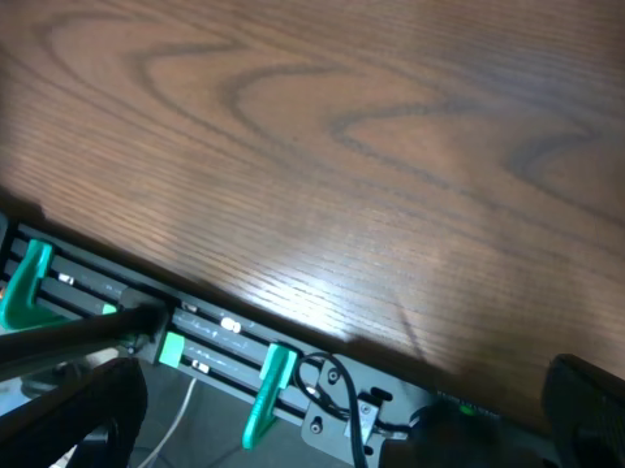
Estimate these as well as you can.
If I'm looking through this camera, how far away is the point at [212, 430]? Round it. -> 34cm
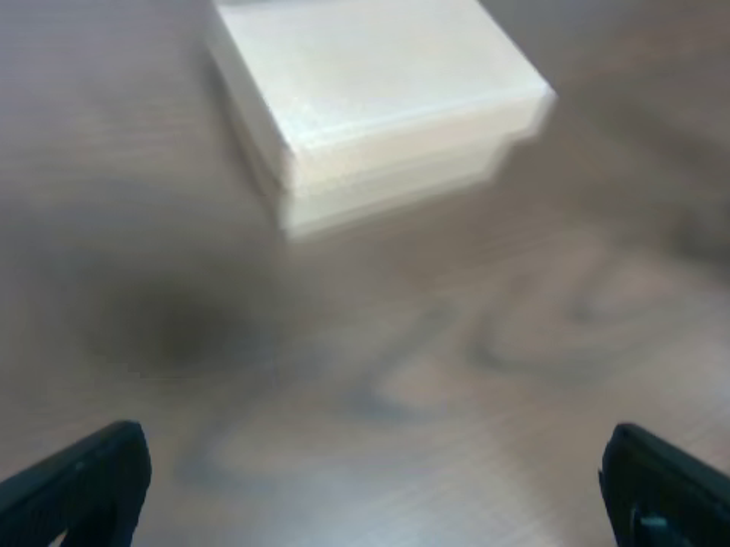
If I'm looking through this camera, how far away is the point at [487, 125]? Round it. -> 34cm
